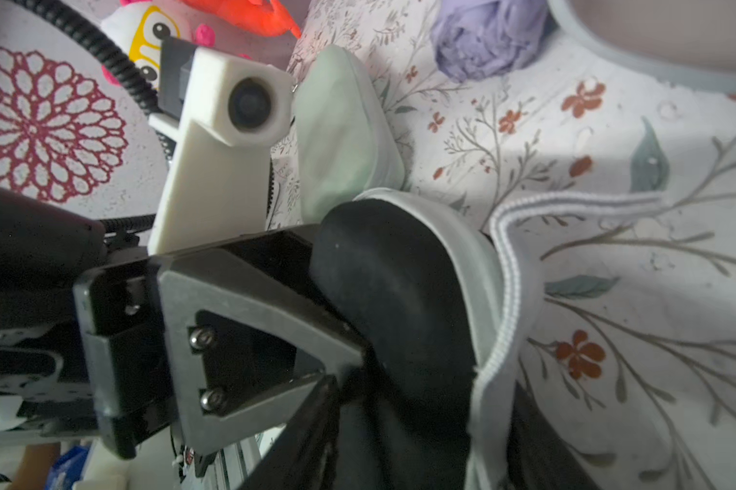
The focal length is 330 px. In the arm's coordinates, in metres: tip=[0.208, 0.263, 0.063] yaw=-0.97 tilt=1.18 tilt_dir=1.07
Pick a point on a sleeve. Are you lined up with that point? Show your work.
Sleeve: at (399, 308)
Where the gripper would land if lowered vertically: (418, 396)
Error right in the picture ≈ 0.012 m (measured parallel to the ground, though from here the point appears left of the landing spot)
Error up in the picture ≈ 0.018 m
Picture right, in the arm's axes = (cos(yaw), sin(yaw)) = (cos(-0.97), sin(-0.97)) = (0.565, -0.825)
Picture up, in the arm's axes = (-sin(yaw), cos(yaw)) = (0.825, 0.565)
Move = error right × picture right + error up × picture up = 0.012 × (0.565, -0.825) + 0.018 × (0.825, 0.565) = (0.022, 0.000) m
Target = tip + move = (0.208, 0.263) + (0.022, 0.000) = (0.230, 0.263) m
Length of the move = √(0.022² + 0.000²) = 0.022 m
Lined up (within 0.02 m)? 0.022 ≥ 0.02, so no
